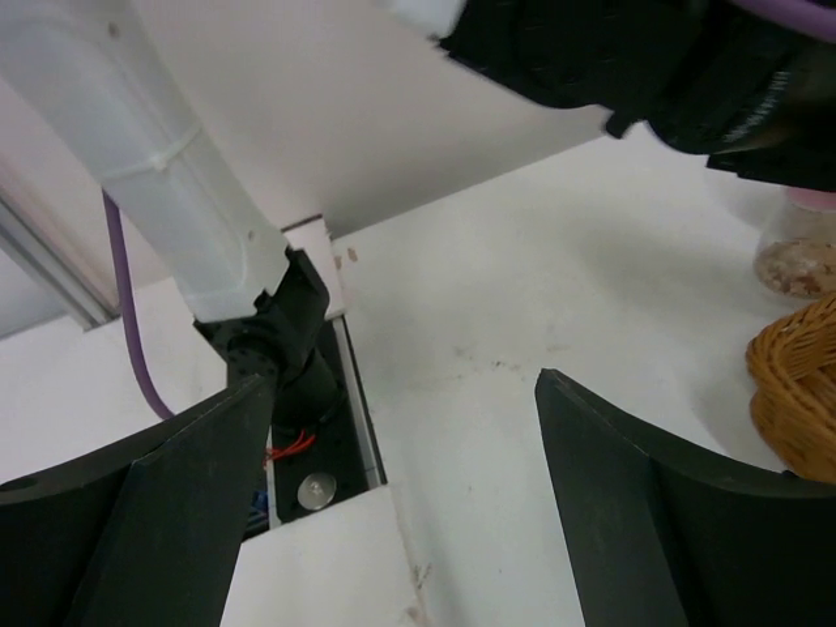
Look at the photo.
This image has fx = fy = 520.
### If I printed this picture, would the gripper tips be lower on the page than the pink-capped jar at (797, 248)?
Yes.

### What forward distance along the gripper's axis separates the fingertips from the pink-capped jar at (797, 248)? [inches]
Roughly 8.2 inches ahead of the tips.

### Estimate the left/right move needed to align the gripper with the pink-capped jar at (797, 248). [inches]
Approximately 11.7 inches to the right.

